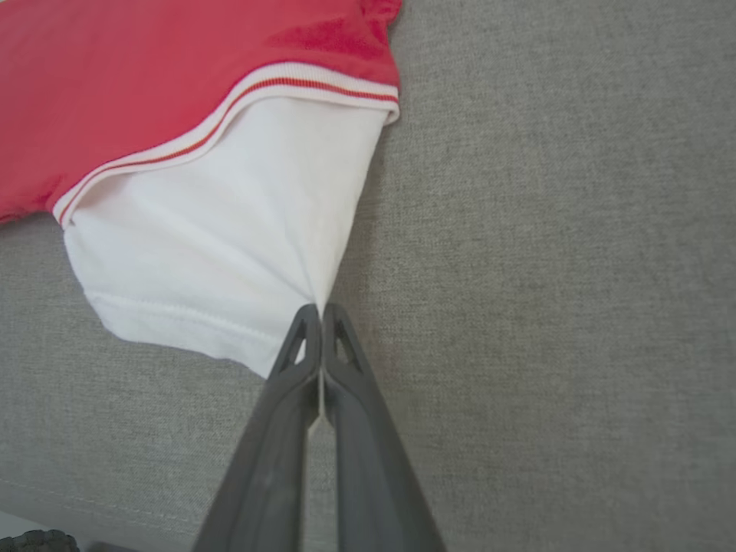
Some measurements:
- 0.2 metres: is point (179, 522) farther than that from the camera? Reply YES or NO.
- NO
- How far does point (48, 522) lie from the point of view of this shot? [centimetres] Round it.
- about 15 centimetres
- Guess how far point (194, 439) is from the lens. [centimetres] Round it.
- about 13 centimetres
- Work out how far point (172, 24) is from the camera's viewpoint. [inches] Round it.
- about 8 inches
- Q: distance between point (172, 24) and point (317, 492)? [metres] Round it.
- about 0.24 metres
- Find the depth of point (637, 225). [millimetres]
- about 116 millimetres
